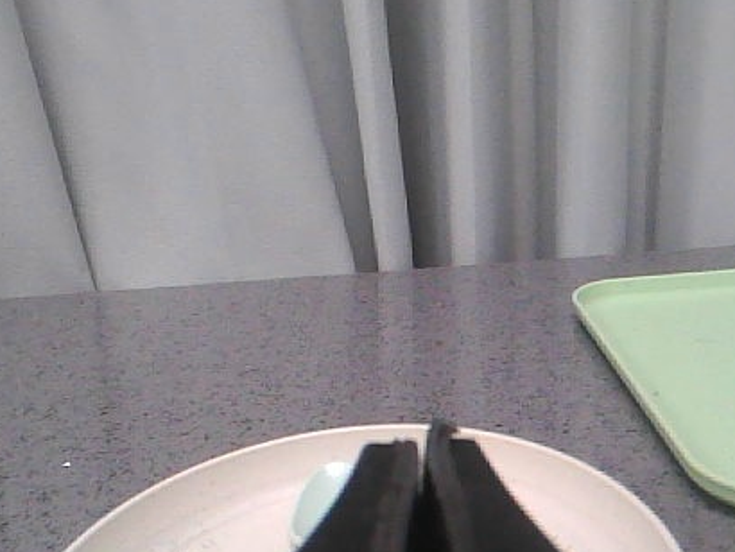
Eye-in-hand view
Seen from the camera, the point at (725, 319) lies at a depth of 50.7 cm.
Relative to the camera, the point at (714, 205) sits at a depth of 65.9 cm.
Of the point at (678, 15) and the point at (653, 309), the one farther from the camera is the point at (678, 15).
